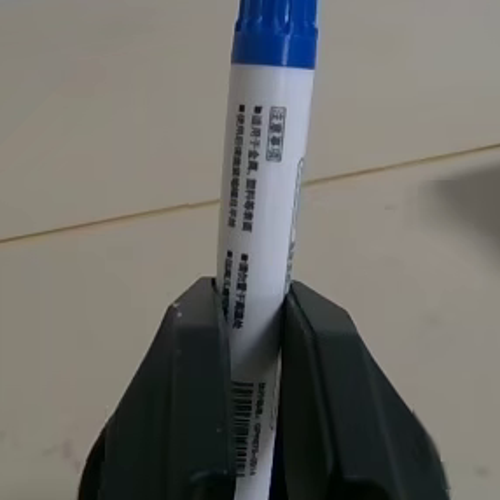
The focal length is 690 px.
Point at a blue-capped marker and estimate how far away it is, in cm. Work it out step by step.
Pixel: (277, 25)
Endpoints: (220, 214), (293, 221)
Size in pixels = sqrt((293 - 220)**2 + (221 - 214)**2) = 73 px
True size ~ 1.2 cm
Depth = focal length * true size / size in pixels = 690 * 1.2 / 73 = 11.3 cm
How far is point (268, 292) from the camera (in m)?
0.12
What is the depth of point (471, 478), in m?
0.28
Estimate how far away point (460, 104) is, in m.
0.52
